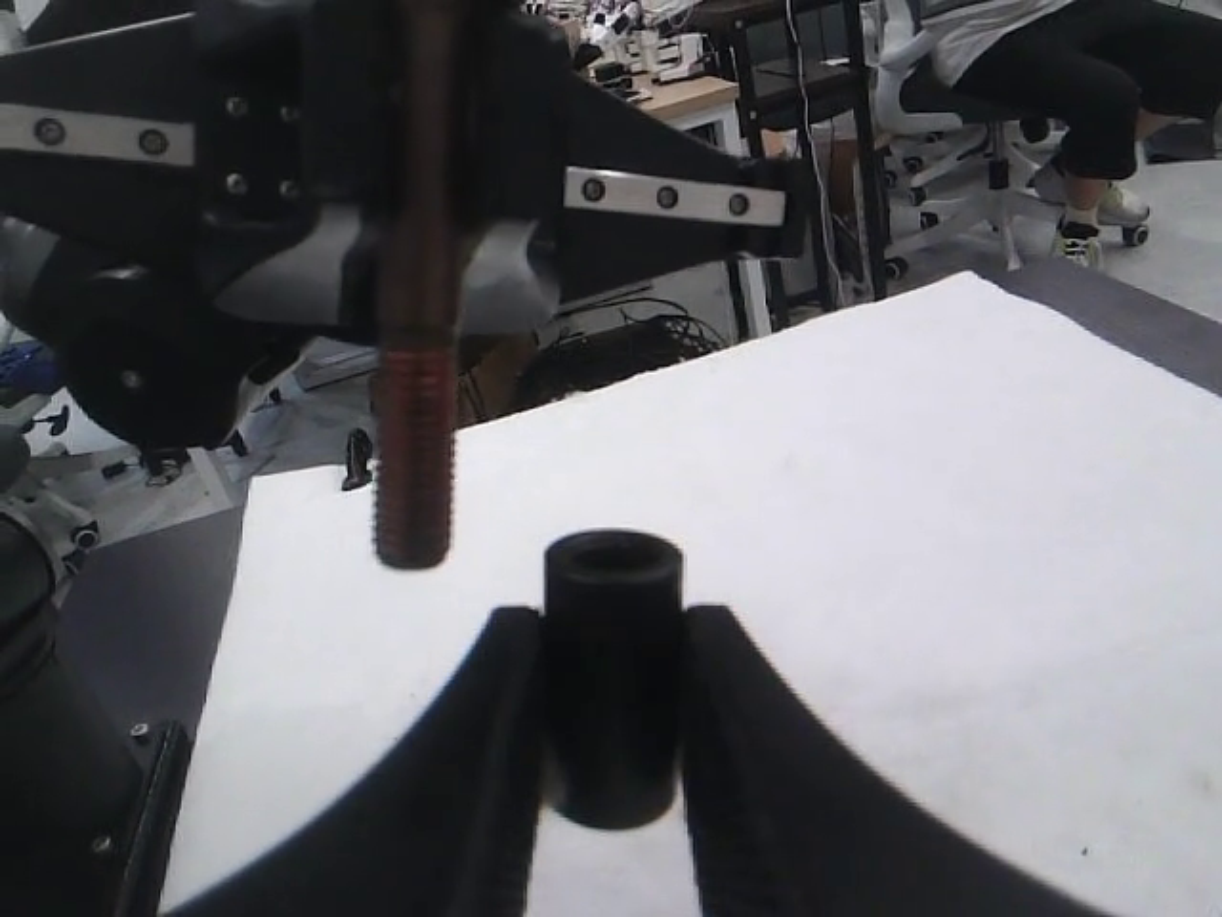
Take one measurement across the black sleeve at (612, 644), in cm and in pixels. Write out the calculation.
True span ≈ 3.5 cm
Edges: (612, 530), (612, 830)
Apparent span = 830 − 530 = 300 px
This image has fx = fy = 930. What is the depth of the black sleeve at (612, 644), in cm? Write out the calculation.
Distance = focal length × true span ÷ apparent span = 930 × 3.5 ÷ 300 = 10.8 cm
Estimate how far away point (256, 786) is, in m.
0.447
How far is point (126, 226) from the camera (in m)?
0.157
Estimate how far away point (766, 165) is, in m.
0.181
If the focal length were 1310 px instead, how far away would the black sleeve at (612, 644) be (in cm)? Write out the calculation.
Distance = focal length × true span ÷ apparent span = 1310 × 3.5 ÷ 300 = 15.3 cm
